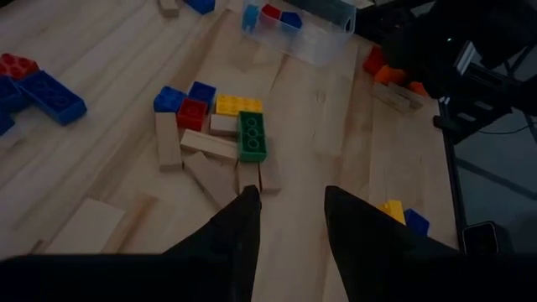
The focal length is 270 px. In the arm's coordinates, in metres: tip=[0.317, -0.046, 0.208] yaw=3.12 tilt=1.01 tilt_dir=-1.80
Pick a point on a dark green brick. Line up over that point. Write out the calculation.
Dark green brick: at (252, 147)
Going straight down, the gripper lands at: (215, 289)
Gap right in the image ≈ 0.023 m
Gap up in the image ≈ 0.156 m
Image right, in the arm's axes = (cos(yaw), sin(yaw)) = (cos(3.12), sin(3.12)) = (-1.000, 0.022)
Image up, in the arm's axes = (-sin(yaw), cos(yaw)) = (-0.022, -1.000)
Move = gap right × image right + gap up × image up = 0.023 × (-1.000, 0.022) + 0.156 × (-0.022, -1.000) = (-0.026, -0.155) m
Target = tip + move = (0.317, -0.046) + (-0.026, -0.155) = (0.291, -0.201) m
Distance to move = √((-0.026)² + (-0.155)²) = 0.157 m
Lined up to begin with (within 0.02 m)? 0.157 ≥ 0.02, so no
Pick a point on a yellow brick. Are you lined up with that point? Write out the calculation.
Yellow brick: at (232, 104)
Going straight down, the gripper lands at: (215, 289)
Gap right in the image ≈ -0.009 m (measured in the arm's xy plane; from this camera angle, the point appears right of the landing spot)
Gap up in the image ≈ 0.227 m
Image right, in the arm's axes = (cos(yaw), sin(yaw)) = (cos(3.12), sin(3.12)) = (-1.000, 0.022)
Image up, in the arm's axes = (-sin(yaw), cos(yaw)) = (-0.022, -1.000)
Move = gap right × image right + gap up × image up = -0.009 × (-1.000, 0.022) + 0.227 × (-0.022, -1.000) = (0.004, -0.227) m
Target = tip + move = (0.317, -0.046) + (0.004, -0.227) = (0.321, -0.273) m
Distance to move = √(0.004² + (-0.227)²) = 0.227 m
Lined up (within 0.02 m)? 0.227 ≥ 0.02, so no
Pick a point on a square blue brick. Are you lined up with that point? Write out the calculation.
Square blue brick: at (166, 103)
Going straight down, the gripper lands at: (215, 289)
Gap right in the image ≈ -0.091 m
Gap up in the image ≈ 0.206 m
Image right, in the arm's axes = (cos(yaw), sin(yaw)) = (cos(3.12), sin(3.12)) = (-1.000, 0.022)
Image up, in the arm's axes = (-sin(yaw), cos(yaw)) = (-0.022, -1.000)
Move = gap right × image right + gap up × image up = -0.091 × (-1.000, 0.022) + 0.206 × (-0.022, -1.000) = (0.086, -0.208) m
Target = tip + move = (0.317, -0.046) + (0.086, -0.208) = (0.403, -0.254) m
Distance to move = √(0.086² + (-0.208)²) = 0.225 m
Lined up (within 0.02 m)? 0.225 ≥ 0.02, so no
